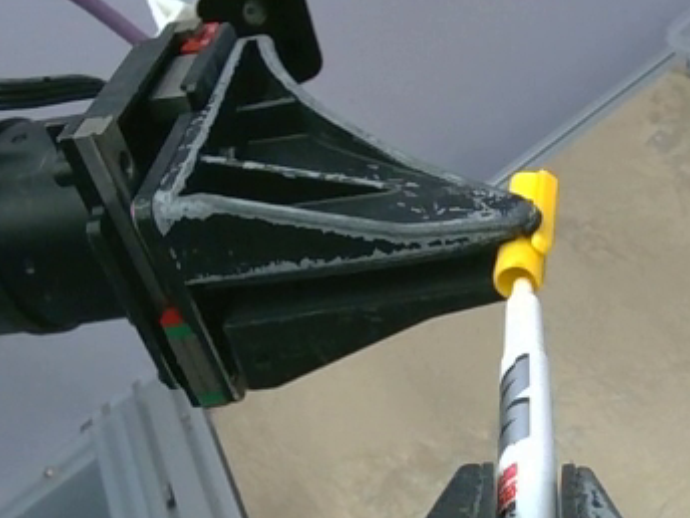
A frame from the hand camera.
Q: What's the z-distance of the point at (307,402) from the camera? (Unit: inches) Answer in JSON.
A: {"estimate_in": 25}
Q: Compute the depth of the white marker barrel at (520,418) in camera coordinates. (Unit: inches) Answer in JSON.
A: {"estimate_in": 6}
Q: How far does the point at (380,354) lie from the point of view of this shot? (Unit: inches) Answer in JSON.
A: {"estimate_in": 25}
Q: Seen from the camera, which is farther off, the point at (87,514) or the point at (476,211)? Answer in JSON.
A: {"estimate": "point at (87,514)"}
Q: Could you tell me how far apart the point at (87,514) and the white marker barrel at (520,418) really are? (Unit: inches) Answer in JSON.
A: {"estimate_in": 24}
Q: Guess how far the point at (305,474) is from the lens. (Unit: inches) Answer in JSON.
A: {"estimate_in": 23}
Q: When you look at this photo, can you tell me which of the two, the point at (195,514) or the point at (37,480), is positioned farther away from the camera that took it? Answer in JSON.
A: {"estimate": "point at (37,480)"}
